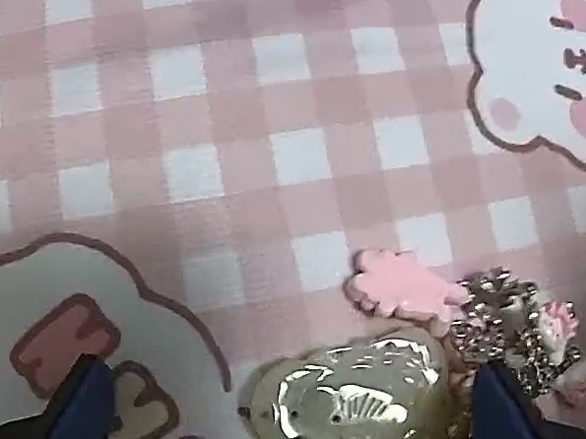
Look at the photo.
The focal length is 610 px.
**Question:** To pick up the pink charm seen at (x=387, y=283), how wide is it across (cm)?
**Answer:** 1.3 cm

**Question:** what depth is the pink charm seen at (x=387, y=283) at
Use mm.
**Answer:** 128 mm

